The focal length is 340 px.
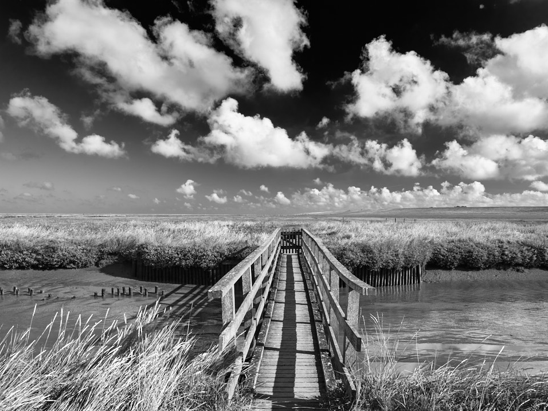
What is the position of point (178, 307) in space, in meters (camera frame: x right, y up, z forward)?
(-3.47, -3.76, 12.76)

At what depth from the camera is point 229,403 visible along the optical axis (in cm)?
341

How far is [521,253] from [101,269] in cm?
2338

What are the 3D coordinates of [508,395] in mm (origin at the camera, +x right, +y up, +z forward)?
(2496, -2021, 3448)

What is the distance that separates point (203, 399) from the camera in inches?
135

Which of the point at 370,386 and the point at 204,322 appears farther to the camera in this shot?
the point at 204,322

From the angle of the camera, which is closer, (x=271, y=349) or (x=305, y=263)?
(x=271, y=349)

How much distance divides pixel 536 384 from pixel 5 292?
18.5m

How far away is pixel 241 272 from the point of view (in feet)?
14.9

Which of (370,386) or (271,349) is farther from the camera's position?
(271,349)

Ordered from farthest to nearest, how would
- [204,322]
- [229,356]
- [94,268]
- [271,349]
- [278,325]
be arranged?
[94,268] → [204,322] → [278,325] → [271,349] → [229,356]

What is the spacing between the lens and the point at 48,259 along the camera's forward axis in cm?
1921

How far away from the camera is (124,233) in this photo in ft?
75.3

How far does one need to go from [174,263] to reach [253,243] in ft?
13.5

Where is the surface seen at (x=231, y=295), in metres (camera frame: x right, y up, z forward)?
(-0.50, -1.09, 4.13)

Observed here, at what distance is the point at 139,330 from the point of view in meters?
4.74

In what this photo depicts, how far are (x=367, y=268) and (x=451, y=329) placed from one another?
748 centimetres

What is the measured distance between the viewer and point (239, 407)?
11.4 feet

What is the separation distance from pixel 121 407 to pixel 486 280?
18.9m

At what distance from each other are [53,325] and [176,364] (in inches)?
366

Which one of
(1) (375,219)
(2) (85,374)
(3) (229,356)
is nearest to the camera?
(2) (85,374)

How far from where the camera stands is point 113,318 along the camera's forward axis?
1155 cm

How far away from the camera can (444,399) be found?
3318mm
